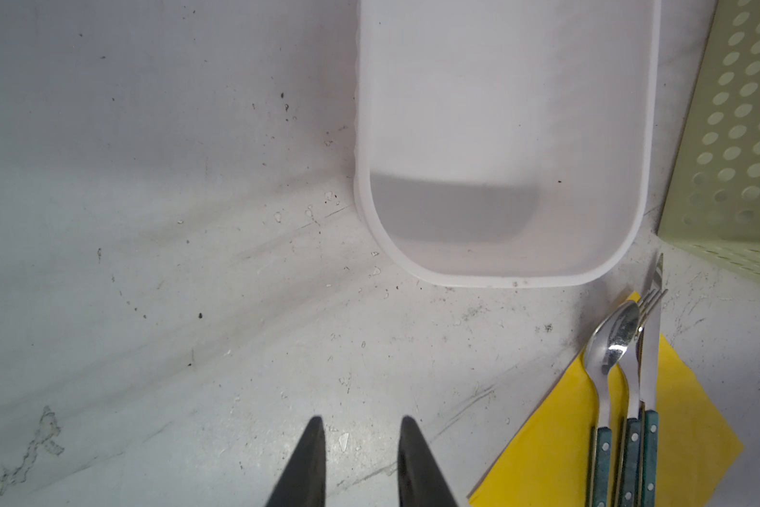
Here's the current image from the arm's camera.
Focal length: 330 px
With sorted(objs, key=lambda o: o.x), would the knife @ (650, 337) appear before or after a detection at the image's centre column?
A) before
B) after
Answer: B
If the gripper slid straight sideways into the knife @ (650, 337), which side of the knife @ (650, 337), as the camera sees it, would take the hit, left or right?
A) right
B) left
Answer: B
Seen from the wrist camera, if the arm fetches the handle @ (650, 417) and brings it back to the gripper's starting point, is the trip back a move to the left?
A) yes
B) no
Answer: A
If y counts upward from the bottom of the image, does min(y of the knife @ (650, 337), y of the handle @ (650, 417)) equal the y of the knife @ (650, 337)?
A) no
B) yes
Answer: A
